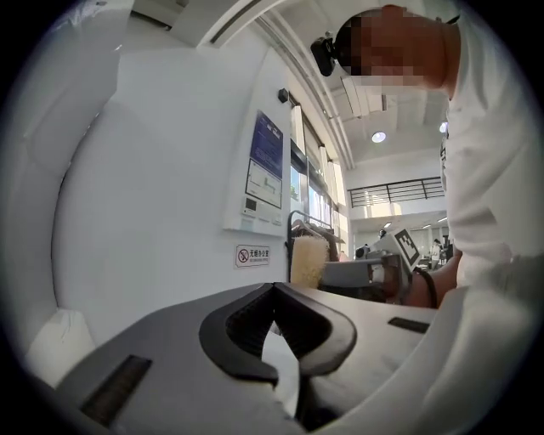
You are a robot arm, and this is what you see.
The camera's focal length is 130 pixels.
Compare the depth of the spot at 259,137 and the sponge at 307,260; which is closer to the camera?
sponge at 307,260
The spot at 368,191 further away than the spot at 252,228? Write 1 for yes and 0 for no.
1
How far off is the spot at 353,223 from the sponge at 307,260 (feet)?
17.7
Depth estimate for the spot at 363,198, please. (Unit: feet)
14.3
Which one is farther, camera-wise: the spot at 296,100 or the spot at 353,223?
spot at 353,223
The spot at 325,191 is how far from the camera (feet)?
9.4
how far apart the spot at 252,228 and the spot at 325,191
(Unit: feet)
8.7
